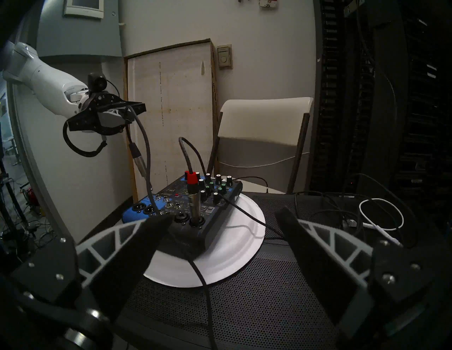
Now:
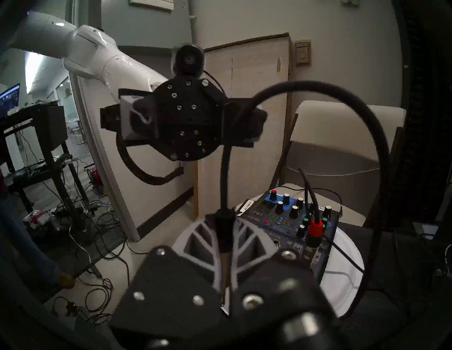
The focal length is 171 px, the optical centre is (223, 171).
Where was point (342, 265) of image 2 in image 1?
[242, 220]
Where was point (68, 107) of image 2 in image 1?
[4, 125]
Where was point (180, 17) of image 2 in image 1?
[109, 24]
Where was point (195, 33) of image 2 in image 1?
[124, 40]
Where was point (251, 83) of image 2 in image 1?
[178, 86]
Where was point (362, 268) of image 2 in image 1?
[263, 222]
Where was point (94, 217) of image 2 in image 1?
[36, 238]
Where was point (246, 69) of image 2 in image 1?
[173, 73]
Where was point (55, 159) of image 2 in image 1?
out of view
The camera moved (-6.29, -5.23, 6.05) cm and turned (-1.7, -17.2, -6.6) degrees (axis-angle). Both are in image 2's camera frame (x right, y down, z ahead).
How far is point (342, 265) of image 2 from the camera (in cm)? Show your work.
Match in image 1: (242, 220)
Lens distortion: too large to triangulate
Estimated depth ≈ 22.5 cm
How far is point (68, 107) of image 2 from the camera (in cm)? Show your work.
Match in image 1: (4, 125)
Lens distortion: too large to triangulate
Estimated depth ≈ 426.1 cm
